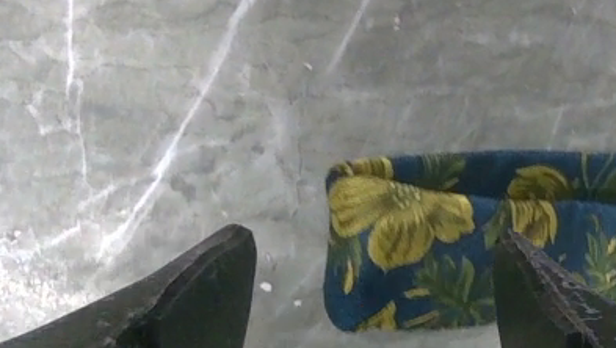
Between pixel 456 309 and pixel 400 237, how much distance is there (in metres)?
0.031

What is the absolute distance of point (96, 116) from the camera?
7.83 inches

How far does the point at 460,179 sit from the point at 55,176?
117 mm

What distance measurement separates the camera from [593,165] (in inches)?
8.13

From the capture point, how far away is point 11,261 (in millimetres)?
204

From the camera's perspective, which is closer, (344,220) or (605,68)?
(344,220)

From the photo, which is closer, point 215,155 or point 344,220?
point 344,220

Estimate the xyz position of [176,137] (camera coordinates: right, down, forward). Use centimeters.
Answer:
(-3.7, -1.1, 20.2)

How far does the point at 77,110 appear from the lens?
19.8cm

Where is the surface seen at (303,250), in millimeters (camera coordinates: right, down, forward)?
(-1, 23, 210)

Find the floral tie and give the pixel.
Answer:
(615,242)

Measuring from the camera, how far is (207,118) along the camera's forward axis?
201mm

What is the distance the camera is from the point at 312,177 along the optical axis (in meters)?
0.207

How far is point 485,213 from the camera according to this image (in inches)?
7.36

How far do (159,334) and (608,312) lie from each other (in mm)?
62

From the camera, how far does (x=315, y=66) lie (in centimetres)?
20.1
